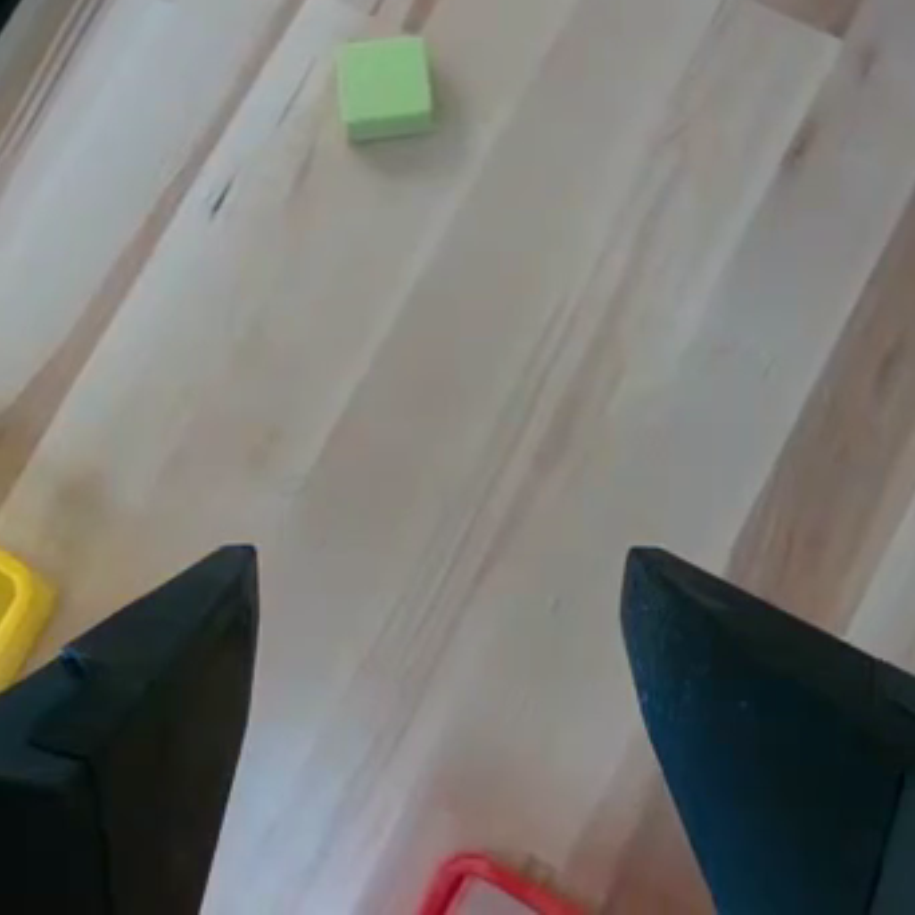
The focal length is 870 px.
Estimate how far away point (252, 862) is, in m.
0.28
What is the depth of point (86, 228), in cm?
31.4
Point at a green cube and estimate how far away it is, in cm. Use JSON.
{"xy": [383, 86], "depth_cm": 29.8}
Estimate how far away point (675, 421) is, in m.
0.29
